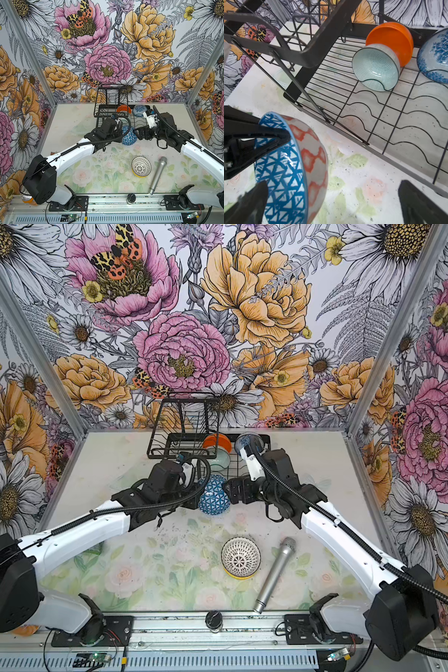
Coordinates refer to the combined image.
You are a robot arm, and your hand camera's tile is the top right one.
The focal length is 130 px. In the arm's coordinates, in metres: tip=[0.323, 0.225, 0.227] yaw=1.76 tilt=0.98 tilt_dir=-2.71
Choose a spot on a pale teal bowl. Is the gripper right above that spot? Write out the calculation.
Pale teal bowl: pixel (376, 67)
Spot straight below the gripper: (367, 186)
Offset right in the image ≈ 0.056 m
Offset up in the image ≈ 0.246 m
Image right, in the arm's axes = (cos(yaw), sin(yaw)) = (cos(1.76), sin(1.76)) = (-0.188, 0.982)
Image up, in the arm's axes = (-sin(yaw), cos(yaw)) = (-0.982, -0.188)
Move = offset right · image right + offset up · image up = 0.056 · (-0.188, 0.982) + 0.246 · (-0.982, -0.188) = (-0.252, 0.009) m
Goal = tip + move = (0.323, 0.225) + (-0.252, 0.009) = (0.071, 0.234) m
Length of the move = √((-0.252)² + 0.009²) = 0.252 m
Lined up (within 0.02 m)? 0.252 ≥ 0.02, so no
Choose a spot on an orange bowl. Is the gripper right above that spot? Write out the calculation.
Orange bowl: pixel (394, 36)
Spot straight below the gripper: (367, 186)
Offset right in the image ≈ 0.102 m
Offset up in the image ≈ 0.273 m
Image right, in the arm's axes = (cos(yaw), sin(yaw)) = (cos(1.76), sin(1.76)) = (-0.188, 0.982)
Image up, in the arm's axes = (-sin(yaw), cos(yaw)) = (-0.982, -0.188)
Move = offset right · image right + offset up · image up = 0.102 · (-0.188, 0.982) + 0.273 · (-0.982, -0.188) = (-0.287, 0.049) m
Goal = tip + move = (0.323, 0.225) + (-0.287, 0.049) = (0.036, 0.274) m
Length of the move = √((-0.287)² + 0.049²) = 0.291 m
Lined up (within 0.02 m)? 0.291 ≥ 0.02, so no
